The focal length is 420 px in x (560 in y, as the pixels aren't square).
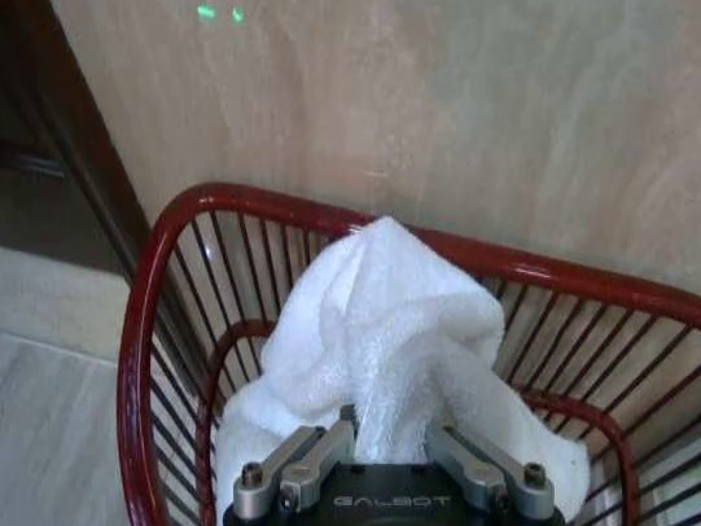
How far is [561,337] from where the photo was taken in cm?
31.8

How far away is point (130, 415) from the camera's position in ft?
0.844

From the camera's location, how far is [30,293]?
32.96 inches

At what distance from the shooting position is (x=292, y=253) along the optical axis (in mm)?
328

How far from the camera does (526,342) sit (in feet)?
1.098
